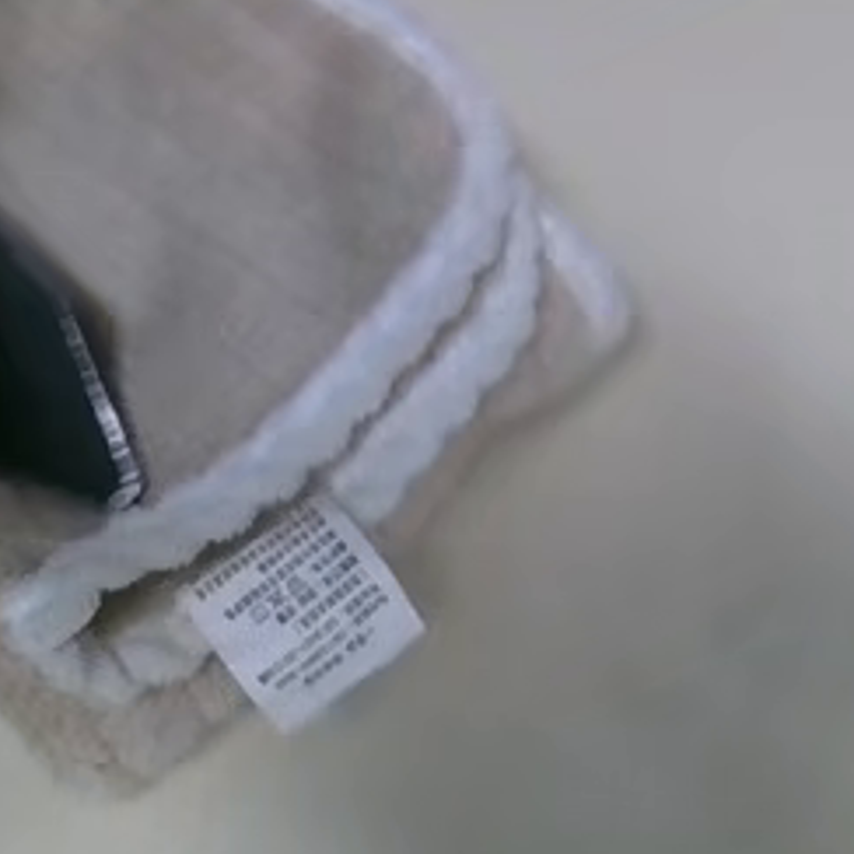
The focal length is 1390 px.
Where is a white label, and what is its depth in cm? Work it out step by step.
Position in the image: (306, 617)
Endpoints: (227, 669), (376, 558)
Apparent size = √((376 − 227)² + (669 − 558)²) = 186 px
Actual size ≈ 2.9 cm
Depth = focal length × actual size ÷ apparent size = 1390 × 2.9 ÷ 186 = 21.7 cm
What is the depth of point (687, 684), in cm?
21.2
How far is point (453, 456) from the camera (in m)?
0.230
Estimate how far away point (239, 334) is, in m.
0.235
